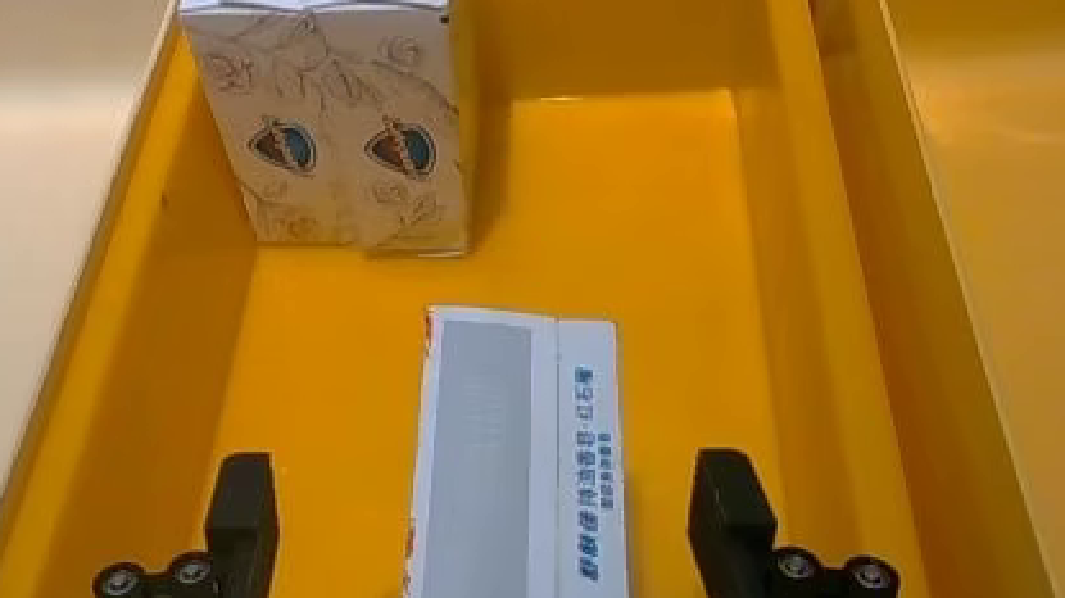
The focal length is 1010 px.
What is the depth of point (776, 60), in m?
0.262
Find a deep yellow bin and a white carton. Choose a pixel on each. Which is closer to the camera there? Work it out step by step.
Deep yellow bin: pixel (660, 193), depth ≈ 32.3 cm
White carton: pixel (517, 537), depth ≈ 15.8 cm
Compare the depths: 15.8 < 32.3
Answer: white carton
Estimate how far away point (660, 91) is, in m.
0.343
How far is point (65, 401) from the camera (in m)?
0.226
